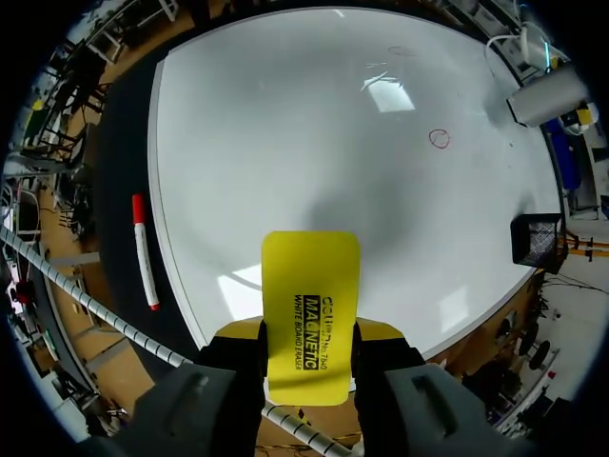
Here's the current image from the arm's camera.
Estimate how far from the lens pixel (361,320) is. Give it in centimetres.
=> 9.3
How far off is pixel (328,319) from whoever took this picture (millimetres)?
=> 87
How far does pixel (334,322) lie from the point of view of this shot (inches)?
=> 3.4
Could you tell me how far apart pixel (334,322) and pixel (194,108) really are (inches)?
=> 10.5
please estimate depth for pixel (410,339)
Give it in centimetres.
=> 19.5
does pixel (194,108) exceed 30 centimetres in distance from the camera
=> No
